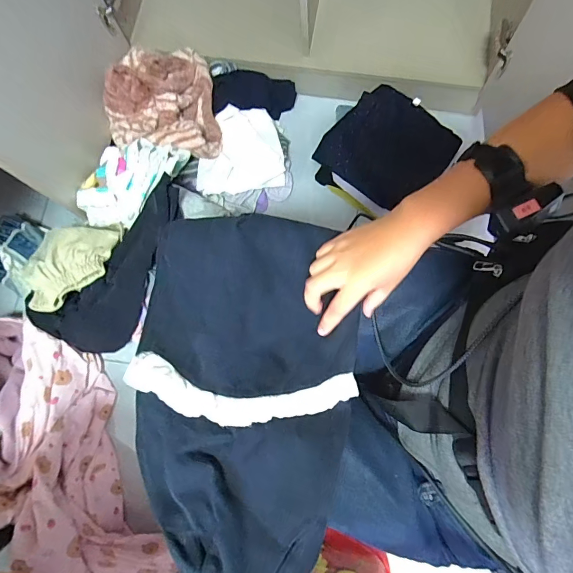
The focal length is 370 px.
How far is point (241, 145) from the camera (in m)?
0.890
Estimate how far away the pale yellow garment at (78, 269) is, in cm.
77.5
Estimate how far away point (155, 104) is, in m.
0.795
